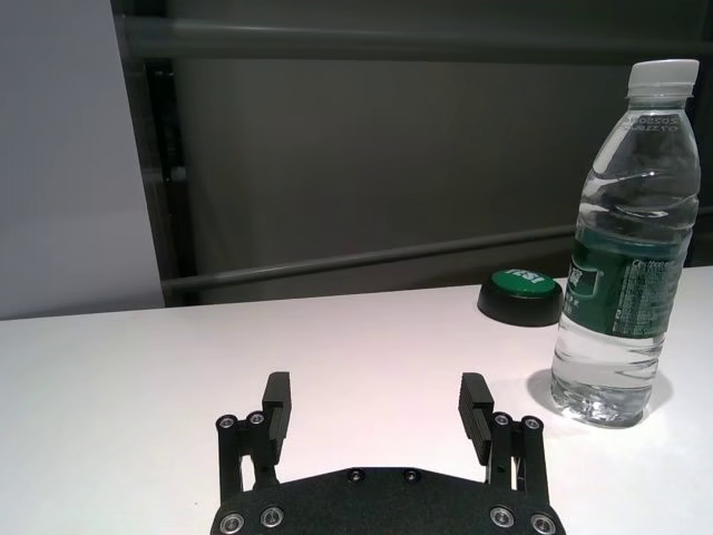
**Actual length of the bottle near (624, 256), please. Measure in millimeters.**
228 mm

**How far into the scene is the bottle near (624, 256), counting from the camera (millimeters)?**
258 mm

